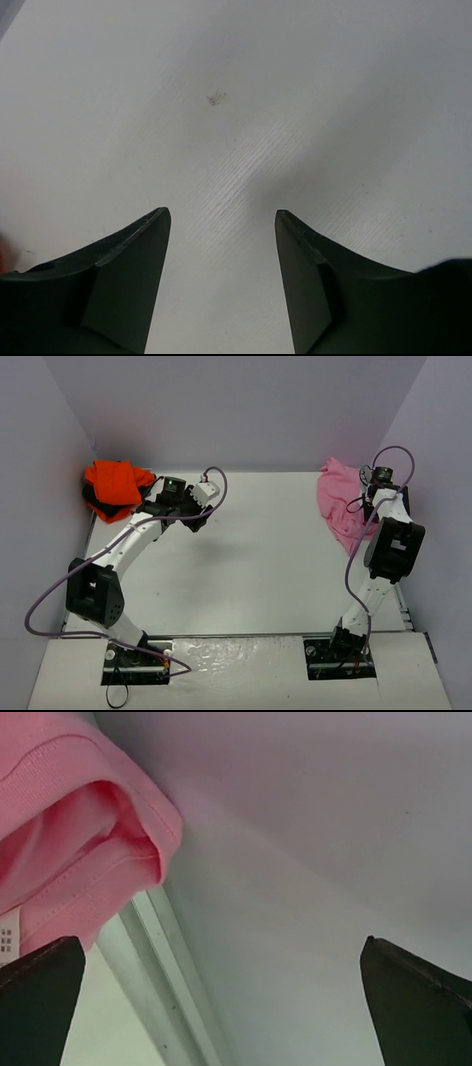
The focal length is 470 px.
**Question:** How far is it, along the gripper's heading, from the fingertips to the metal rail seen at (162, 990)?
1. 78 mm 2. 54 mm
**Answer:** 2

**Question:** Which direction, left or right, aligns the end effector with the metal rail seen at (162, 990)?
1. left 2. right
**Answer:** 1

